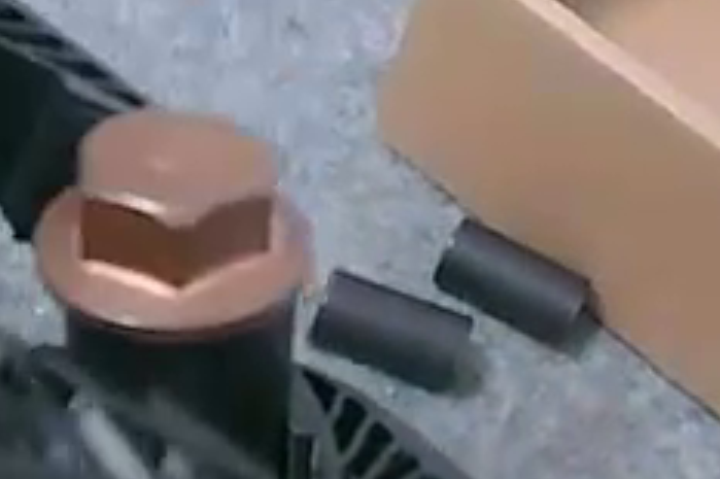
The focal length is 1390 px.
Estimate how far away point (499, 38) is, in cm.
32.7
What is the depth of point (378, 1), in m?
0.411
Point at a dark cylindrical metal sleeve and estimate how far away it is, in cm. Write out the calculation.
Location: (369, 322)
Edges: (388, 372), (415, 297)
Size in the image = sqrt((415 - 388)^2 + (372 - 297)^2) = 80 px
Physical size ≈ 1.8 cm
Distance from the camera = focal length * physical size / size in the image = 1390 * 1.8 / 80 = 31.3 cm
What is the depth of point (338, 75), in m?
0.387
